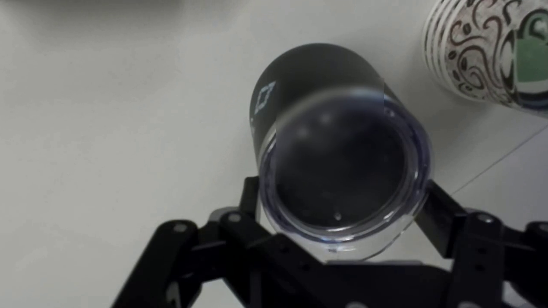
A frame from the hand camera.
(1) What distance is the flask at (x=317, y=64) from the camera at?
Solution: ~16.8 centimetres
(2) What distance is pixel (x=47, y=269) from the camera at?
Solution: ~32.0 centimetres
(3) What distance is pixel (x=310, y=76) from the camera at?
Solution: ~15.5 centimetres
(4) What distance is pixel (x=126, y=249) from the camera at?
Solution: ~31.5 centimetres
